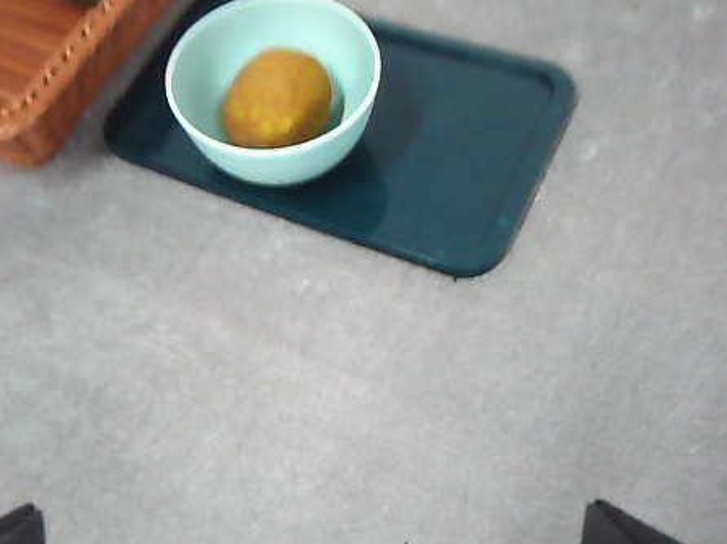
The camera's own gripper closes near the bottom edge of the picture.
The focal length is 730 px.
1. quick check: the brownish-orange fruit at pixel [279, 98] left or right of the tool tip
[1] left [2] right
1
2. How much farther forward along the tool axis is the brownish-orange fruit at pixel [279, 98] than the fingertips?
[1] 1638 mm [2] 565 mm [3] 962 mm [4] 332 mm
4
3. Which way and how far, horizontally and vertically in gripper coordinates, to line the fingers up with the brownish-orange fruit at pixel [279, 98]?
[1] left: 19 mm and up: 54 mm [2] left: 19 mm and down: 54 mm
1
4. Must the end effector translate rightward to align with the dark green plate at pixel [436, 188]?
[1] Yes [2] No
1
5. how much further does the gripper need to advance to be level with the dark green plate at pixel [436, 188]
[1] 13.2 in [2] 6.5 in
1
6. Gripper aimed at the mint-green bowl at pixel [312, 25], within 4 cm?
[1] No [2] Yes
1
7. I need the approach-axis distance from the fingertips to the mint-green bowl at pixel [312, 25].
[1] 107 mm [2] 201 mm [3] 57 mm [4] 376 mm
4
